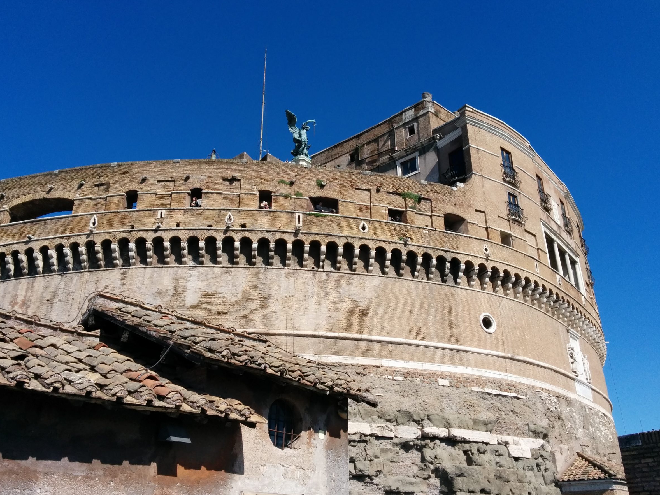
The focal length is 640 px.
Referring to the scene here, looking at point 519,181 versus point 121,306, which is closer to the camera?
point 121,306

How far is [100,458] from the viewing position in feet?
20.9

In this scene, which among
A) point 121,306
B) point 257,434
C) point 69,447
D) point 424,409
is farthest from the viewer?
point 424,409

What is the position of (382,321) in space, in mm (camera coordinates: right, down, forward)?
(1289, 1821, 15681)

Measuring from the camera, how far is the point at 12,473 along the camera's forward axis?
5.84m

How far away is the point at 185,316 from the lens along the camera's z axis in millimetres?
9563

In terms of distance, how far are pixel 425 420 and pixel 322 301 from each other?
3.67 m

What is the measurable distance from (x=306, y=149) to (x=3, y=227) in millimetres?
10517

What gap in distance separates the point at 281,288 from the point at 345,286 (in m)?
1.63

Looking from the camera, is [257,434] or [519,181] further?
[519,181]

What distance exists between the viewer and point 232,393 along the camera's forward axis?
25.7 feet

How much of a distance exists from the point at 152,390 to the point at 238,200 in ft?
33.9

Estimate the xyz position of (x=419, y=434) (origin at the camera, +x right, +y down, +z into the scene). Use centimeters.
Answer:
(203, 424, 1452)

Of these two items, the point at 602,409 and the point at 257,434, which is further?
the point at 602,409

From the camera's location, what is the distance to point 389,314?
52.0 ft

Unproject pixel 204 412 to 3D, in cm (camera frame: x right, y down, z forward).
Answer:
(-134, 177, 684)

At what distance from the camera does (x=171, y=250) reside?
16.0m

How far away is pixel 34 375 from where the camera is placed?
6.07 meters

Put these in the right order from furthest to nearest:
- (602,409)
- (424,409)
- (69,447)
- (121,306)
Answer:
(602,409), (424,409), (121,306), (69,447)

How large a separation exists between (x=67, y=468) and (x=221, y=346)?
2.28 m

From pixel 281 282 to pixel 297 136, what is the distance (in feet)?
29.8

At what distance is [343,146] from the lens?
27291 millimetres

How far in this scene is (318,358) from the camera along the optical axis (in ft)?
48.8
